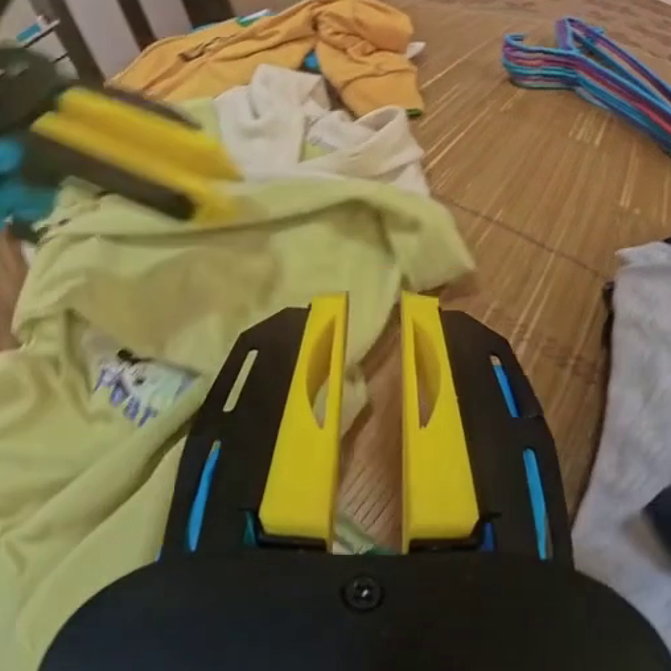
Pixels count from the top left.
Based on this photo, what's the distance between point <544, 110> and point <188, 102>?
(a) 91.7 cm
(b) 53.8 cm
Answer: b
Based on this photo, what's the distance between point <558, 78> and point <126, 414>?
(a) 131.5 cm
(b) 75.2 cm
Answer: b
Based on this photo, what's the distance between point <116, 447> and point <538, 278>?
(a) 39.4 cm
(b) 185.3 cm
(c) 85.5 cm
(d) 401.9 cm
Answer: a
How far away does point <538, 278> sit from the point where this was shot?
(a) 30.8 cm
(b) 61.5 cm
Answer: a
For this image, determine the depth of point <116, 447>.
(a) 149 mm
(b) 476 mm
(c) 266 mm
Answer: c
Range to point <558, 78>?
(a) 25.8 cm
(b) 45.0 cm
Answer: b
